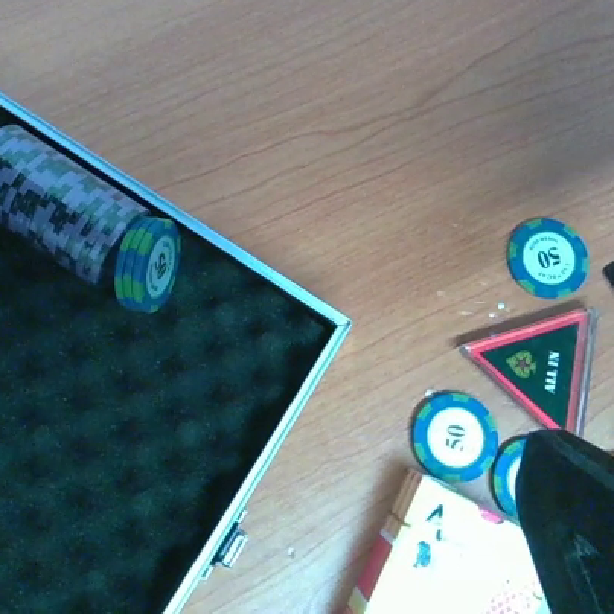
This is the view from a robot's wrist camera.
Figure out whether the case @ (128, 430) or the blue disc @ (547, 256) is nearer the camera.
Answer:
the case
